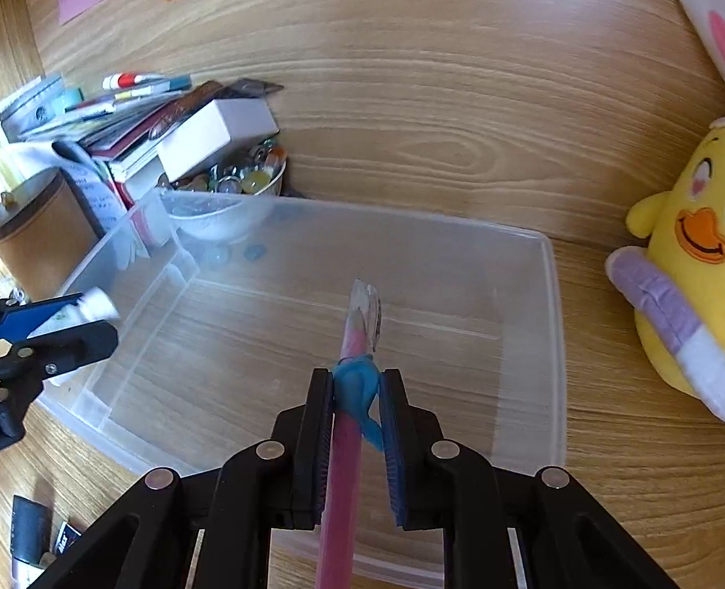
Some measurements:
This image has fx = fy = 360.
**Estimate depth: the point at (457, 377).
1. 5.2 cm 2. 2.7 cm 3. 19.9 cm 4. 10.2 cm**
3

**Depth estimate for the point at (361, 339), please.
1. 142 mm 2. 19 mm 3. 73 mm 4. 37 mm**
1

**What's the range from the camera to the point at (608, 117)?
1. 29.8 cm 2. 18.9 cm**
2

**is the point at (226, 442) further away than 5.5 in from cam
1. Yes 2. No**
1

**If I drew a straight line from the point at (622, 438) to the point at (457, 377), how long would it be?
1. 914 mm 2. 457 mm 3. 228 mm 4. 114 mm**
4

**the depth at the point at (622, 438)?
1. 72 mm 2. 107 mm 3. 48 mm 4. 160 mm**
4

